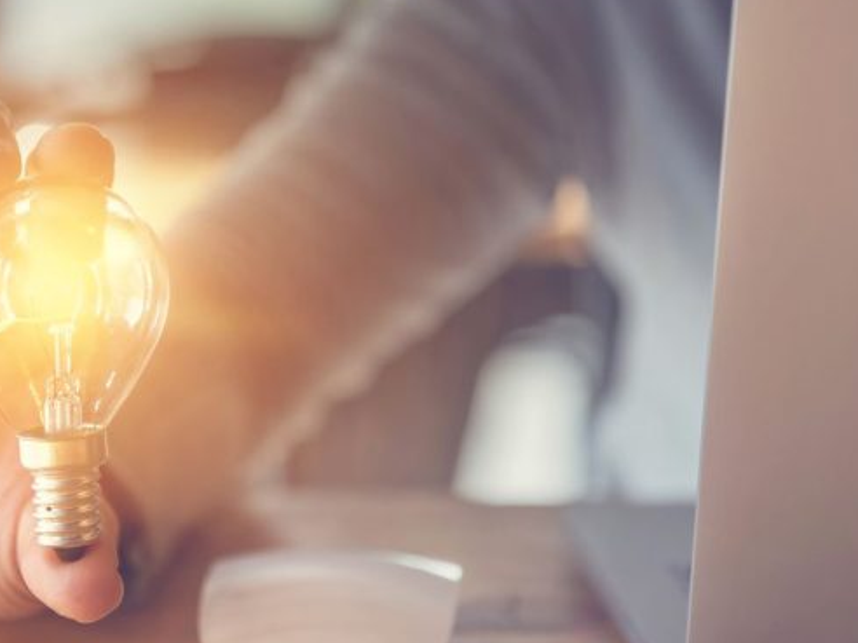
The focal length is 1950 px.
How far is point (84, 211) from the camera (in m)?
0.377
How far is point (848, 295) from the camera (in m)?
0.374
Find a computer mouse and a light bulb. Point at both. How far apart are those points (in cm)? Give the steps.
Computer mouse: at (328, 619), depth: about 44.8 cm
Light bulb: at (56, 331), depth: about 39.0 cm
Gap in the image plane: about 8.8 cm
Depth gap = 44.8 - 39.0 = 5.8 cm
Straight-line distance = sqrt(gap in the image plane^2 + depth gap^2) = sqrt(8.8^2 + 5.8^2) = 10.5 cm
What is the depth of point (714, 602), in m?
0.390
